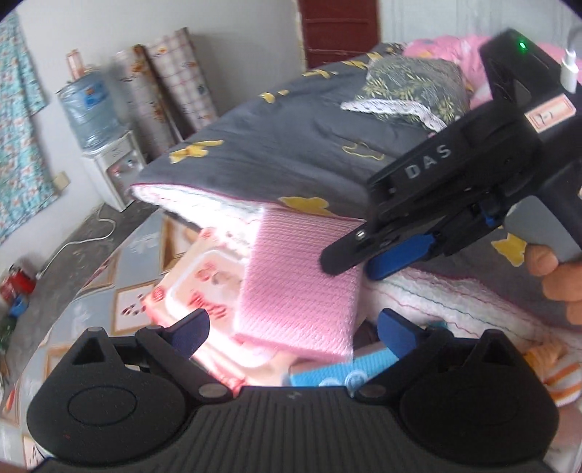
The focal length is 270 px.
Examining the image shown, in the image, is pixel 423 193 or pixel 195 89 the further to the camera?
pixel 195 89

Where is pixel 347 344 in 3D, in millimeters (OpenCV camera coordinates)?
(31, 57, 153)

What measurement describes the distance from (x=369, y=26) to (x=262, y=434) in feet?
8.59

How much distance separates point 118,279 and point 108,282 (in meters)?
0.02

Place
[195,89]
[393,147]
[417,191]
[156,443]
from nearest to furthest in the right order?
[156,443], [417,191], [393,147], [195,89]

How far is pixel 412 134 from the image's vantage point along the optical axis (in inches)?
14.25

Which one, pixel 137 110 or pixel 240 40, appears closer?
pixel 137 110

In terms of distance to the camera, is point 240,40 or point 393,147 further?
point 240,40

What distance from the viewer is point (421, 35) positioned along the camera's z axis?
154.9 centimetres

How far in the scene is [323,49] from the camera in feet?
6.79

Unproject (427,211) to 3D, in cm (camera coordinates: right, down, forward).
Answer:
(6.0, -1.6, 11.3)

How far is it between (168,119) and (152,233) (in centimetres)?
125.9

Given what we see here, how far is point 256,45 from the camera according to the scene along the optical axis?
5.284ft

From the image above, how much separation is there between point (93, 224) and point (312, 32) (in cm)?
239.9

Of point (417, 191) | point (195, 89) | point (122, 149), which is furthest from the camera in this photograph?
point (195, 89)

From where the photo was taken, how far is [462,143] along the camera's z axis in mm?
89

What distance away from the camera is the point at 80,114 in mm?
877

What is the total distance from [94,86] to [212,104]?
2.397 ft

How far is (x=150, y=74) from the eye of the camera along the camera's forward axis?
3.550 ft

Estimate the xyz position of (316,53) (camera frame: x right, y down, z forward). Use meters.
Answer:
(0.197, -1.856, 2.122)

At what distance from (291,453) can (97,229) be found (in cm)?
170.0

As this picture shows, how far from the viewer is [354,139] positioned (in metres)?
0.36

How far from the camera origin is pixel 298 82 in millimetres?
502
